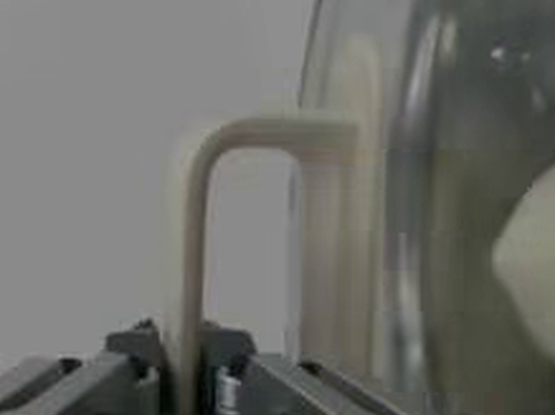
Operator: How far away from the viewer does the spot at pixel <153, 105> sit?
Robot: about 54.6cm
Operator: How far away does the spot at pixel <138, 29> sit from the point where this was shot?
Robot: about 54.6cm
Operator: Estimate how far the spot at pixel <138, 29> lies from the spot at pixel <140, 69> in the physical scene.
Robot: about 2.8cm
